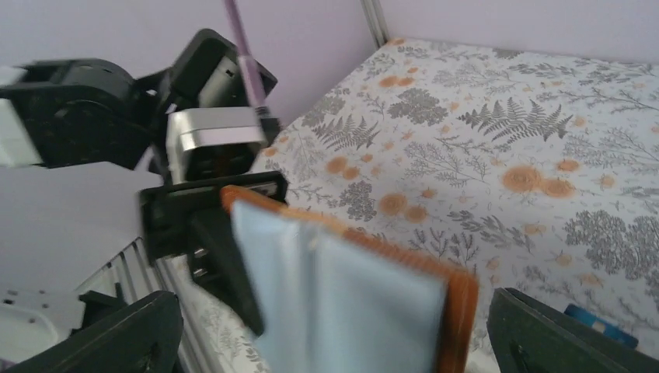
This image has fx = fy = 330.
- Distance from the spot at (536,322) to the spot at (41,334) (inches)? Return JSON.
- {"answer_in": 16.7}
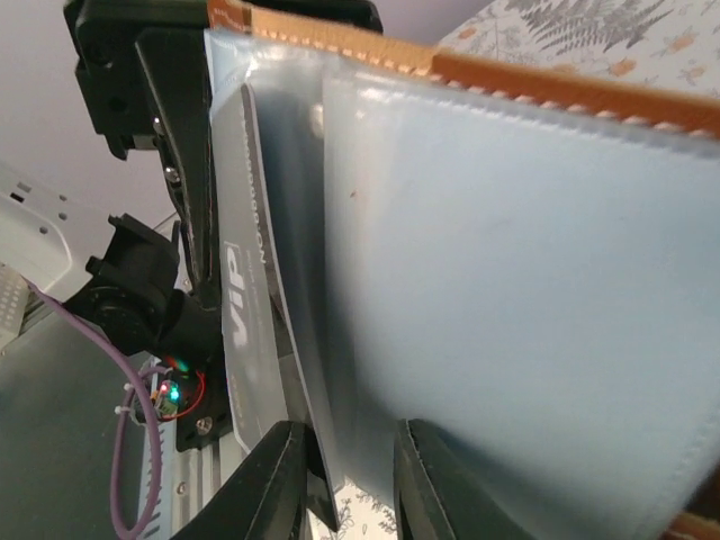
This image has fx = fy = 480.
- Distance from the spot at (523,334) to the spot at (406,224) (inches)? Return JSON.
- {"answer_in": 1.0}
